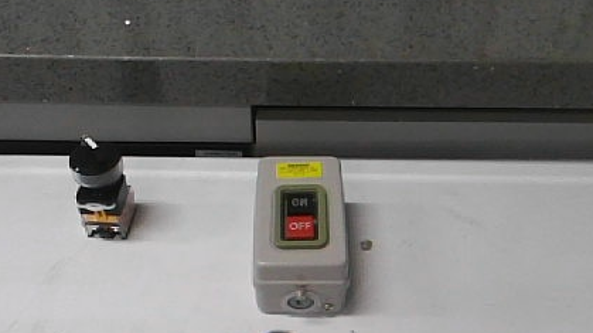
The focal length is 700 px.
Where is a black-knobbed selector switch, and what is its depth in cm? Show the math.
Position in the image: (105, 196)
Opposite edges: (77, 192), (126, 183)
Span in pixels = sqrt((126 - 77)^2 + (192 - 183)^2) = 50 px
Actual span ≈ 3.3 cm
Distance from the camera = focal length * actual span / span in pixels = 700 * 3.3 / 50 = 46.2 cm
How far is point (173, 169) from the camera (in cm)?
54.9
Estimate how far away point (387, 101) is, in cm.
49.9
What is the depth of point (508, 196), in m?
0.515
